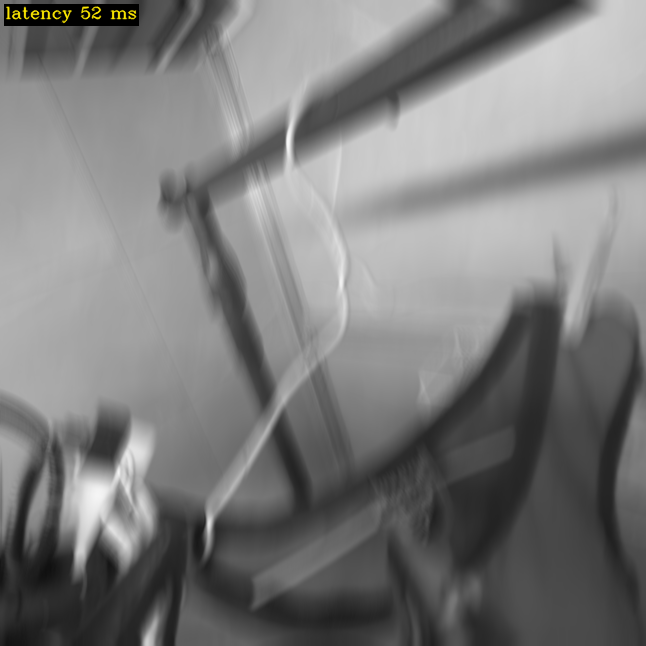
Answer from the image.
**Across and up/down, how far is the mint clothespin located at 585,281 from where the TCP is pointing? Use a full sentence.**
Lining up the fingers on the mint clothespin located at 585,281 means moving them 0.172 m to the right and 0.014 m up.

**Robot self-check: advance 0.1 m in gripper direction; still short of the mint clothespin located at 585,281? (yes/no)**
Yes.

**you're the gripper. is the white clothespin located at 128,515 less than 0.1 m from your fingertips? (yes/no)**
No.

